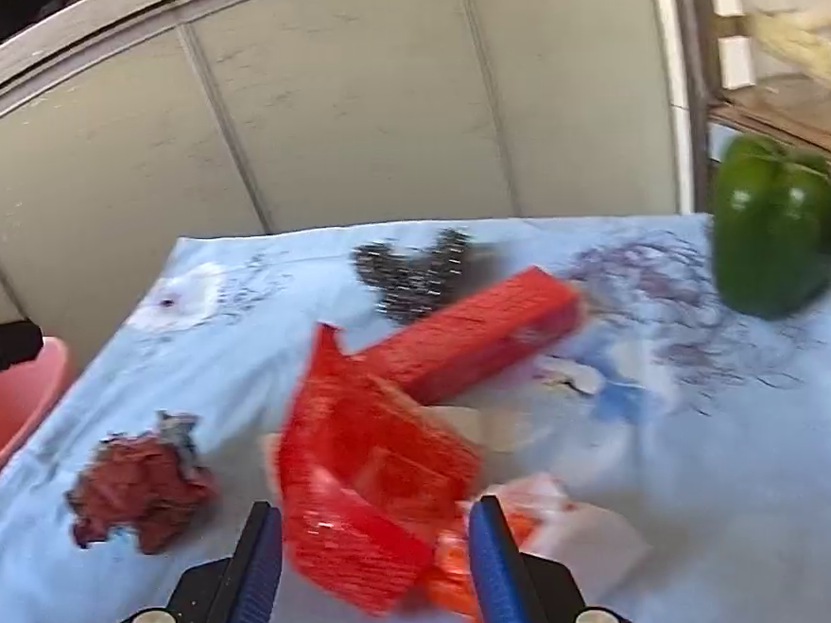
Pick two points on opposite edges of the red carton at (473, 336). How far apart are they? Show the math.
True span ≈ 4.2 cm
Edges: (455, 302), (494, 374)
Span in pixels = √((494 − 455)² + (374 − 302)²) = 82 px
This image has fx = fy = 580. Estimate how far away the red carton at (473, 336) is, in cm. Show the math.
Distance from the camera = focal length × true span / span in pixels = 580 × 4.2 / 82 = 29.7 cm
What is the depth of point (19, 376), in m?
0.49
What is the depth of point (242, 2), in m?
0.65
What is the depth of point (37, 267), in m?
0.74
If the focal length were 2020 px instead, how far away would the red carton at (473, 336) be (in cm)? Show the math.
Distance from the camera = focal length × true span / span in pixels = 2020 × 4.2 / 82 = 103.5 cm
